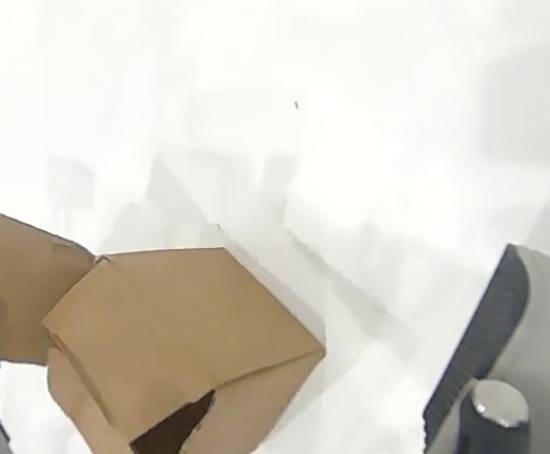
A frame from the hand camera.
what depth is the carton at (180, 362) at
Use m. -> It's about 0.185 meters away.
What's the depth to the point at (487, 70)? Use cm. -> That's 19.4 centimeters.
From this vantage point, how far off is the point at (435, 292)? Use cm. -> About 20.9 centimeters from the camera.
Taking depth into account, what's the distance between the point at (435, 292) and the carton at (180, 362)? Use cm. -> 10.3 centimeters or so.
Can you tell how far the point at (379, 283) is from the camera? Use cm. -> Depth: 22.2 centimeters.
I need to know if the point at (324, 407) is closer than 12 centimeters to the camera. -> No
